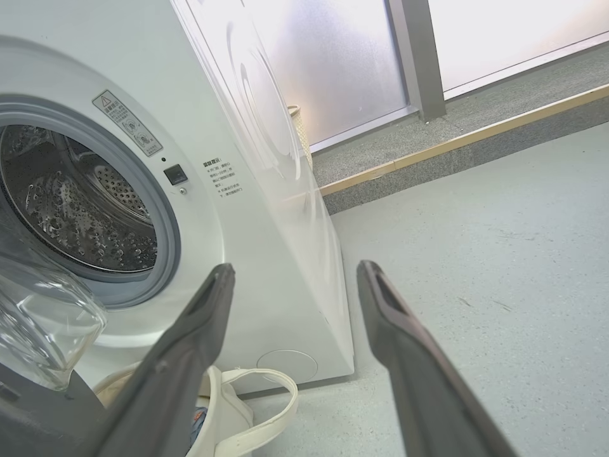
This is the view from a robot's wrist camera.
depth of the spot at column 389, row 111
=> 125.7 centimetres.
depth of the spot at column 466, row 132
=> 100.2 centimetres.
depth of the spot at column 351, row 148
=> 121.1 centimetres.
depth of the spot at column 162, row 163
=> 37.6 centimetres.
depth of the spot at column 343, row 143
=> 126.3 centimetres.
